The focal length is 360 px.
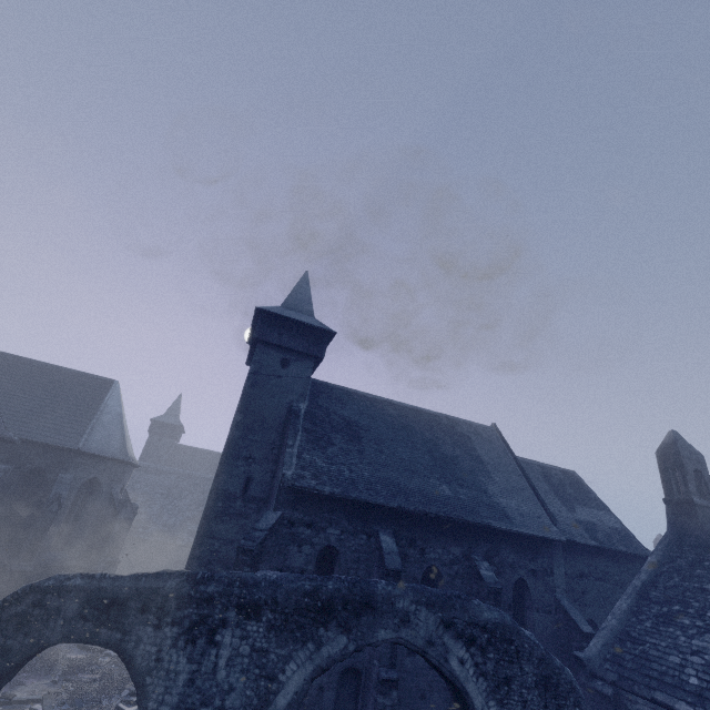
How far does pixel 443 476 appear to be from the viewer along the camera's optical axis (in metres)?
17.0

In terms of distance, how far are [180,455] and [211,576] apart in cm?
4557

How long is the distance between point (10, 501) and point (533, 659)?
74.6 ft

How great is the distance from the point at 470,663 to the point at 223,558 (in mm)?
9432

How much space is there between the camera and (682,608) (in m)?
13.1

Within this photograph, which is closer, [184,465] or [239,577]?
[239,577]

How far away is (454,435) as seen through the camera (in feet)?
67.2

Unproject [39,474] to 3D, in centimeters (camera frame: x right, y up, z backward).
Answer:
(-1596, -603, -1795)

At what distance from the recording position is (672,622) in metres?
12.8

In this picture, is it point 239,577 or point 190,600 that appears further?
point 239,577

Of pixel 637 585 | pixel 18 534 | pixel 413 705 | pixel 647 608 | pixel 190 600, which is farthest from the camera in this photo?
pixel 18 534

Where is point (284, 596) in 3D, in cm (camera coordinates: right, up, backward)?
(-173, -593, -872)

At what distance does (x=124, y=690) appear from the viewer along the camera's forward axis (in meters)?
11.7

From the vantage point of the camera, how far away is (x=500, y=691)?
908 centimetres

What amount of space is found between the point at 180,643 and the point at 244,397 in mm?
9961

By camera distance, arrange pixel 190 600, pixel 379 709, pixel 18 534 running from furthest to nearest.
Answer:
1. pixel 18 534
2. pixel 379 709
3. pixel 190 600

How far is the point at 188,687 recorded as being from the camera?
7.62 m

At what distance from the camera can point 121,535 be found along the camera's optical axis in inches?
846

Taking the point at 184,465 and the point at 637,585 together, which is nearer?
the point at 637,585

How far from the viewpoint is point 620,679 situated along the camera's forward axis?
39.6 ft

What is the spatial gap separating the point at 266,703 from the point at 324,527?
18.7ft

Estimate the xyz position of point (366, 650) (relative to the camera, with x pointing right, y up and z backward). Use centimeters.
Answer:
(40, -1014, -1218)

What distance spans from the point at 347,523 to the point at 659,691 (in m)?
10.9
